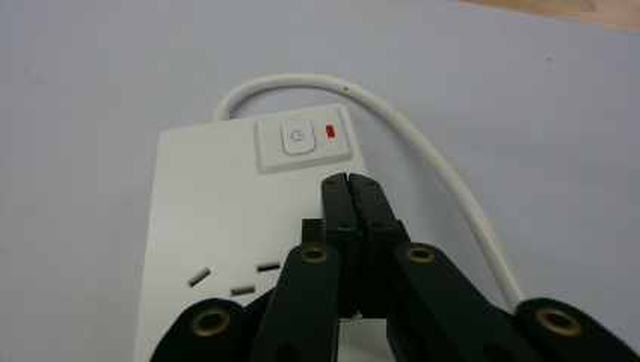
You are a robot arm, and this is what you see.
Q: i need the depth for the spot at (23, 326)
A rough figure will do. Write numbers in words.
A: twelve centimetres
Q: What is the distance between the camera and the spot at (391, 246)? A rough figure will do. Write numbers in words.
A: seven centimetres
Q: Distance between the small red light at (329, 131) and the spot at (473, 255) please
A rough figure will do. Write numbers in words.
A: eight centimetres
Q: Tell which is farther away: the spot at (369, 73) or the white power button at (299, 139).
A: the spot at (369, 73)
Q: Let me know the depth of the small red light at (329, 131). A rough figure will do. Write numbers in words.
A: fourteen centimetres
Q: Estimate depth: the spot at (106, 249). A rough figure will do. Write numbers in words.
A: fourteen centimetres
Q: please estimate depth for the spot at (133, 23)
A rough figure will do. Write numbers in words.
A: twenty-three centimetres
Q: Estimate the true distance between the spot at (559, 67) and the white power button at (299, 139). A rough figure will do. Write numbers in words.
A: sixteen centimetres
